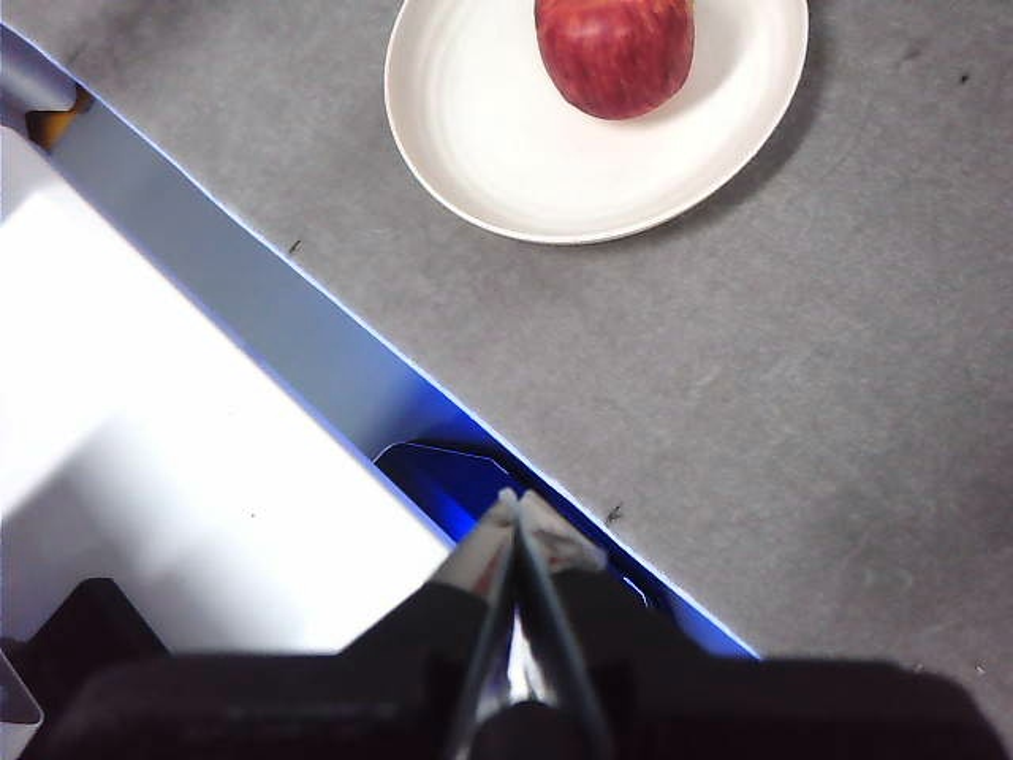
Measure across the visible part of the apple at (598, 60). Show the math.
Actual span ≈ 6.5 cm
Edge pixels: (543, 60), (690, 60)
Apparent span = 690 − 543 = 147 px
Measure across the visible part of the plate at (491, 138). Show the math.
Actual span ≈ 18.6 cm
Edge pixels: (390, 121), (779, 121)
Apparent span = 779 − 390 = 389 px
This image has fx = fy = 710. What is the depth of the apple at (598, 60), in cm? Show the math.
Distance from the camera = focal length × actual span ÷ apparent span = 710 × 6.5 ÷ 147 = 31.4 cm
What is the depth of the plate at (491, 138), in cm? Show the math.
Distance from the camera = focal length × actual span ÷ apparent span = 710 × 18.6 ÷ 389 = 33.9 cm
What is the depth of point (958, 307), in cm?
29.6
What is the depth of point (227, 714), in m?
0.053
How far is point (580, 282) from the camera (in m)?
0.340
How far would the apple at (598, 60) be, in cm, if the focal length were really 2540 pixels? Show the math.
Distance from the camera = focal length × actual span ÷ apparent span = 2540 × 6.5 ÷ 147 = 112.3 cm
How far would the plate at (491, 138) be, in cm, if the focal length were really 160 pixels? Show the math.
Distance from the camera = focal length × actual span ÷ apparent span = 160 × 18.6 ÷ 389 = 7.7 cm
